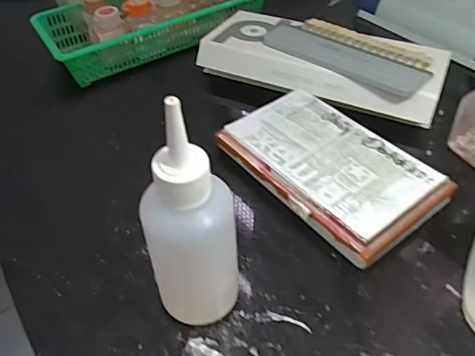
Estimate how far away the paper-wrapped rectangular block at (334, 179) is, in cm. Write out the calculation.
Edges: (264, 105), (410, 234)
True span ~ 14.5 cm
Span in the image = sqrt((410 - 264)**2 + (234 - 105)**2) = 195 px
Focal length ~ 480 px
Distance = focal length * true span / span in the image = 480 * 14.5 / 195 = 35.7 cm
